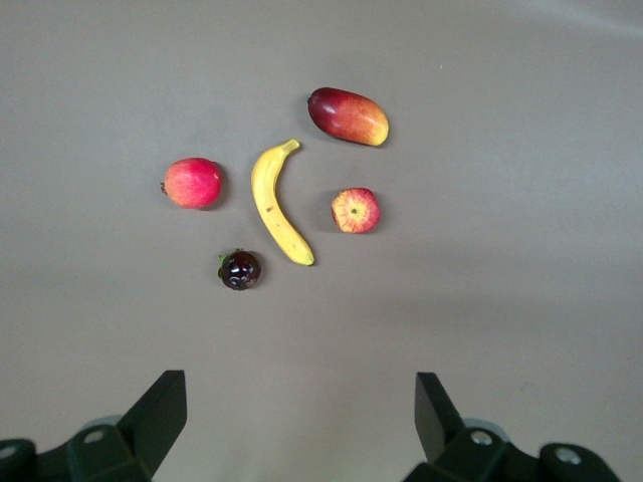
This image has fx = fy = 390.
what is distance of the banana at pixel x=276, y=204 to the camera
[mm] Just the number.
580
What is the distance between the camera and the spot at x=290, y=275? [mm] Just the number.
625
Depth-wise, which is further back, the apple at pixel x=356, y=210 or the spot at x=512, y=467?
apple at pixel x=356, y=210
